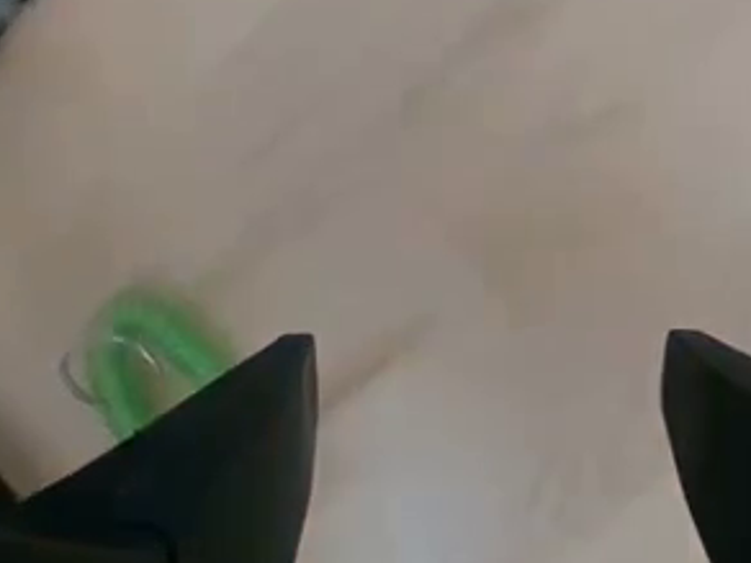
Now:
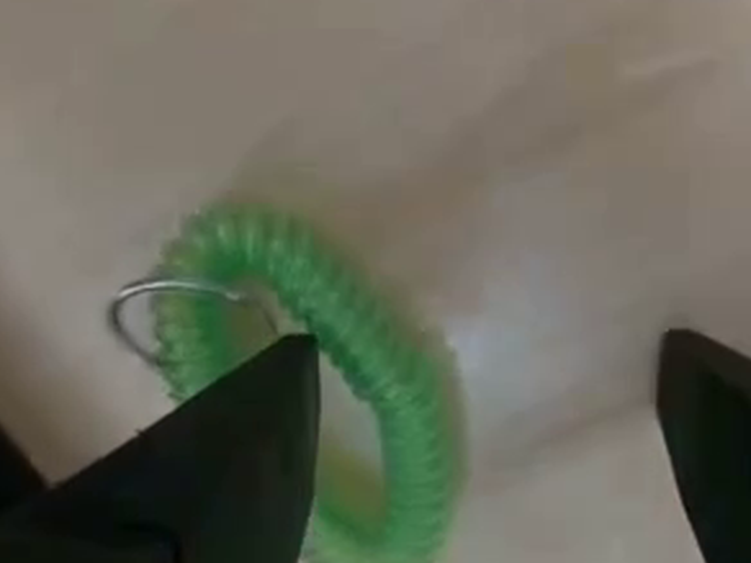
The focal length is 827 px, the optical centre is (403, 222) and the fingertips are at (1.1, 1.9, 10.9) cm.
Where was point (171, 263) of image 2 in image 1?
[94, 330]
